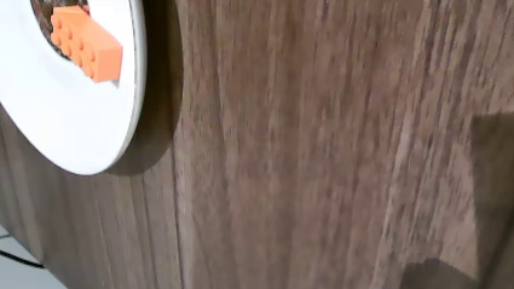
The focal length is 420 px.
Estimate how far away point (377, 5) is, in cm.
12.0
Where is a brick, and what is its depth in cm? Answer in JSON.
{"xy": [86, 45], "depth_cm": 18.2}
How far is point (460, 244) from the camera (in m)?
0.13
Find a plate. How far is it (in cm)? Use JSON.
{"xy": [74, 121], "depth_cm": 22.8}
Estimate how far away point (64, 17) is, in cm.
18.8
